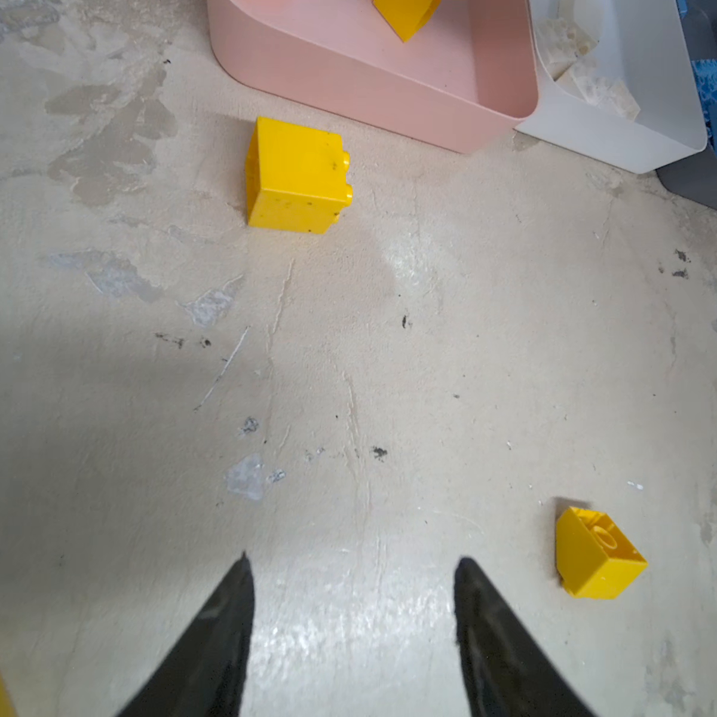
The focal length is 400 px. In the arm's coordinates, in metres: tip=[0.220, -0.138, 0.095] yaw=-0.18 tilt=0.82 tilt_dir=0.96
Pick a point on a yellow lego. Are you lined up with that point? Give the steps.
Yellow lego: pixel (298, 158)
Where the gripper would land if it went straight down: (267, 526)
Gap right in the picture ≈ -0.002 m
Gap up in the picture ≈ 0.141 m
Picture right, in the arm's axes = (cos(yaw), sin(yaw)) = (cos(-0.18), sin(-0.18)) = (0.984, -0.179)
Picture up, in the arm's axes = (-sin(yaw), cos(yaw)) = (0.179, 0.984)
Move = gap right × picture right + gap up × picture up = -0.002 × (0.984, -0.179) + 0.141 × (0.179, 0.984) = (0.023, 0.139) m
Target = tip + move = (0.220, -0.138) + (0.023, 0.139) = (0.243, 0.001) m
Distance to move = √(0.023² + 0.139²) = 0.141 m
Lined up (within 0.02 m)? 0.141 ≥ 0.02, so no
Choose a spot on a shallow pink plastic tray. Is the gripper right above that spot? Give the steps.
Shallow pink plastic tray: pixel (481, 73)
Where the gripper would land if it went straight down: (267, 526)
Gap right in the picture ≈ 0.128 m
Gap up in the picture ≈ 0.261 m
Picture right, in the arm's axes = (cos(yaw), sin(yaw)) = (cos(-0.18), sin(-0.18)) = (0.984, -0.179)
Picture up, in the arm's axes = (-sin(yaw), cos(yaw)) = (0.179, 0.984)
Move = gap right × picture right + gap up × picture up = 0.128 × (0.984, -0.179) + 0.261 × (0.179, 0.984) = (0.173, 0.234) m
Target = tip + move = (0.220, -0.138) + (0.173, 0.234) = (0.393, 0.096) m
Distance to move = √(0.173² + 0.234²) = 0.291 m
Lined up (within 0.02 m)? 0.291 ≥ 0.02, so no
